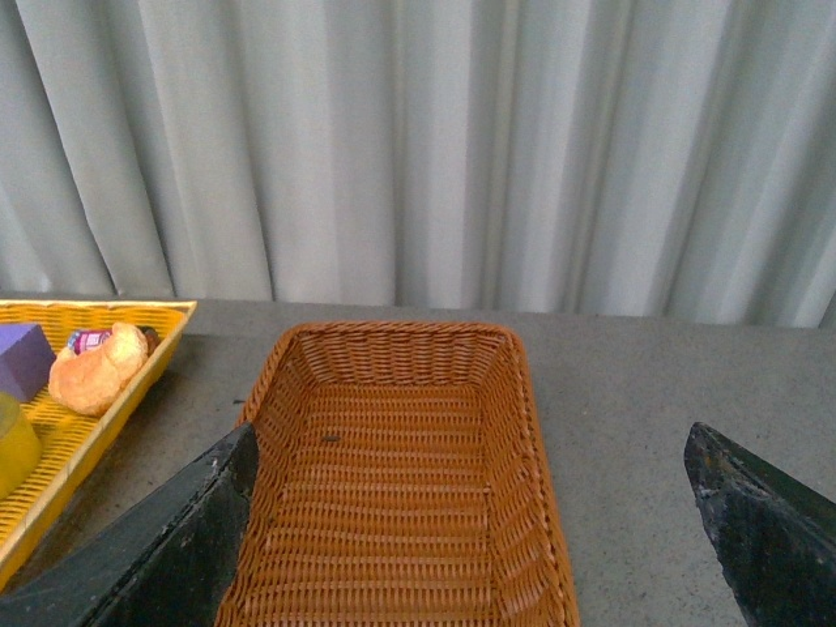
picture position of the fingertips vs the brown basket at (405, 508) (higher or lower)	Higher
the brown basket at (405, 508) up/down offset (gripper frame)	Down by 26.6 centimeters
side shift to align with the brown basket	Left by 1.9 centimeters
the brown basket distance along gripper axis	20.6 centimeters
